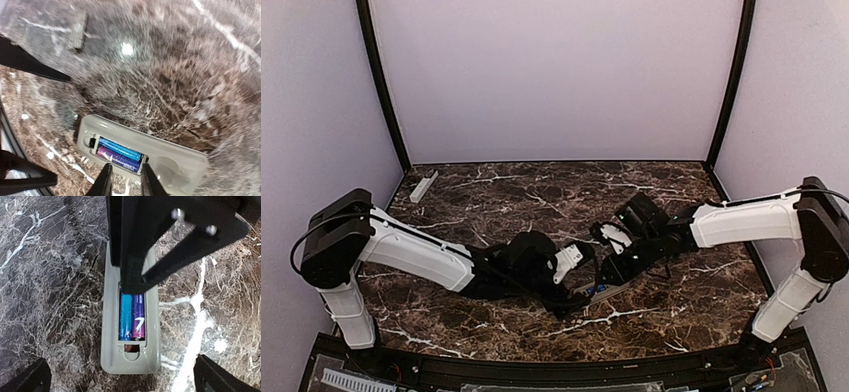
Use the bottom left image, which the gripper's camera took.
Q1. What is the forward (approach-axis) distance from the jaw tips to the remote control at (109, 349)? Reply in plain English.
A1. Projected onto the approach axis, the distance from the fingertips to the remote control at (109, 349) comes to 3.1cm.

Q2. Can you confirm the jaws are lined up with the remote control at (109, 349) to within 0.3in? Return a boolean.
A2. false

